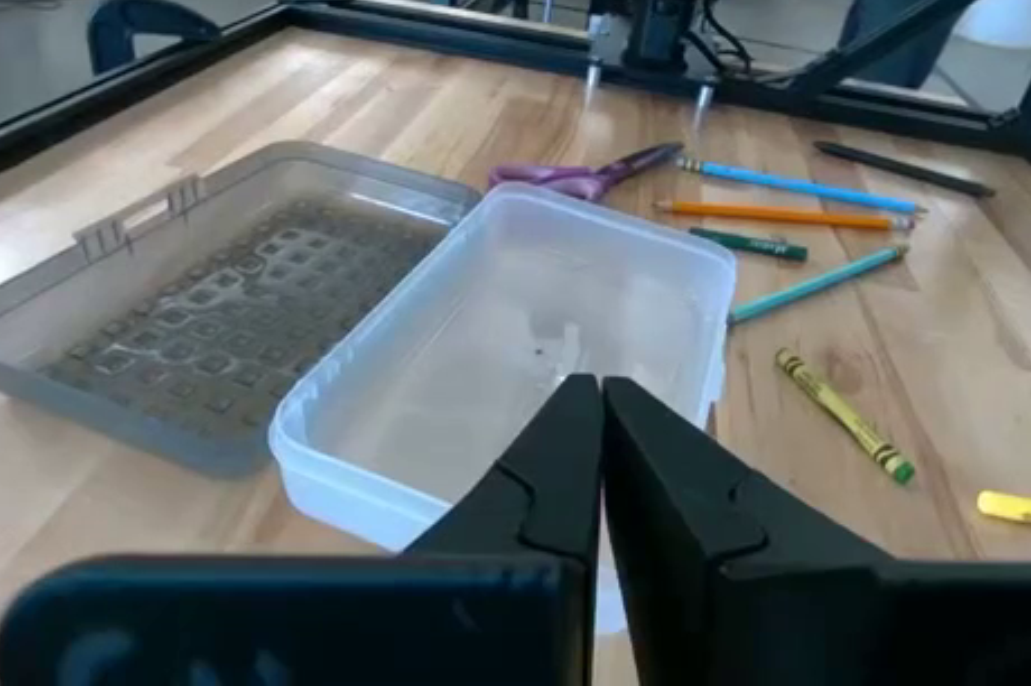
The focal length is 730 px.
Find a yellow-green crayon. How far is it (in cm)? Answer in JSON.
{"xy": [879, 449], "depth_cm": 30.6}
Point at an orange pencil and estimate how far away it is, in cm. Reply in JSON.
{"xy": [689, 207], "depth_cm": 48.2}
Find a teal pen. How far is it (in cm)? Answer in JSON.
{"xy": [859, 267], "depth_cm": 43.6}
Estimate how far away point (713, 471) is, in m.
0.074
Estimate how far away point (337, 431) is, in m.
0.284
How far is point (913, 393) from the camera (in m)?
0.344
